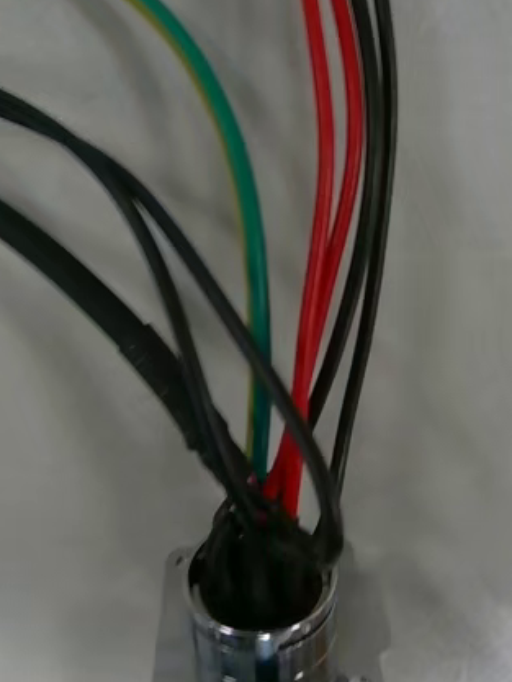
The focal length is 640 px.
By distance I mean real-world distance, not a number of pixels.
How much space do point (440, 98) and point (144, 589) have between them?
3.65 inches

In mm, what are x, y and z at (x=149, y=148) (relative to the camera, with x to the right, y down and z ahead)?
(-16, -30, 99)

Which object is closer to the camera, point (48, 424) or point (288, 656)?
point (288, 656)

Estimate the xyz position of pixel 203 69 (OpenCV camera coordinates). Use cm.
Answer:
(-0.7, -3.9, 9.3)

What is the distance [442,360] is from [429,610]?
0.141ft

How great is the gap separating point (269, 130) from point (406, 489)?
0.061 metres

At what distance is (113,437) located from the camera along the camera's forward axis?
10.6cm

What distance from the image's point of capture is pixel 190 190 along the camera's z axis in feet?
0.327

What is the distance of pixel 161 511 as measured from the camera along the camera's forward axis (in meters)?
0.107

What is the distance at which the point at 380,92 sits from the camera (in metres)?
0.092

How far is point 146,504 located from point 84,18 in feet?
0.252

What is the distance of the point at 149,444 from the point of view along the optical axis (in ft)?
0.348

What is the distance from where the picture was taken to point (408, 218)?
98mm

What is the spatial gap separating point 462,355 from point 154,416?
50mm

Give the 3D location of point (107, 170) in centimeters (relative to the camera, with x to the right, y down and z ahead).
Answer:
(-2.2, -2.5, 9.7)

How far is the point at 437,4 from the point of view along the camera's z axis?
0.093 m

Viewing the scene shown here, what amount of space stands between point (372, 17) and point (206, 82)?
0.087 feet

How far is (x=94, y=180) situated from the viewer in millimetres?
100

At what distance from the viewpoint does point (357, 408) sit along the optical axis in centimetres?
10.3
